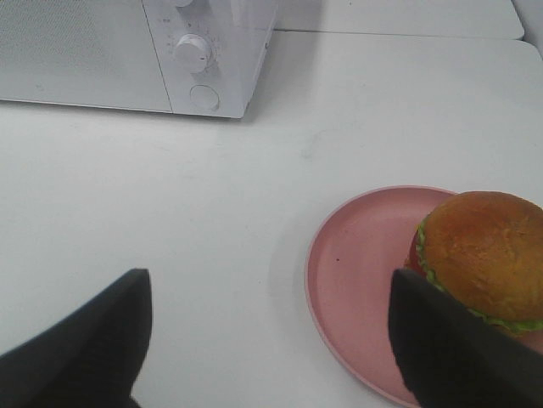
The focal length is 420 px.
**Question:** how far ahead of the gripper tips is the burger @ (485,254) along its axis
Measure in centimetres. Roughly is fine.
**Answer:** 16 centimetres

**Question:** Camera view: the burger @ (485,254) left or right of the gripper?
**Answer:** right

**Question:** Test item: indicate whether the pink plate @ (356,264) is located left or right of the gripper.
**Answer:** right

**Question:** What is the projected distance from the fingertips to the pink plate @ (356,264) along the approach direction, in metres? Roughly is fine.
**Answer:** 0.25 metres

